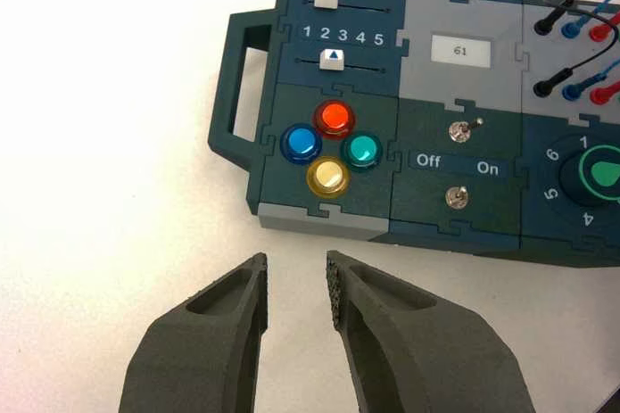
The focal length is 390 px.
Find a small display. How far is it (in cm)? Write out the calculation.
Pixel: (462, 52)
Opposite edges: (431, 48), (490, 54)
Size in the image = √((490 − 431)² + (54 − 48)²) = 59 px
Physical size ≈ 5.0 cm
Depth = focal length × physical size ÷ size in the image = 390 × 5.0 ÷ 59 = 33.1 cm
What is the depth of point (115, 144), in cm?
39.4
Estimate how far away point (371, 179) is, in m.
0.301
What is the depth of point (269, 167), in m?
0.303
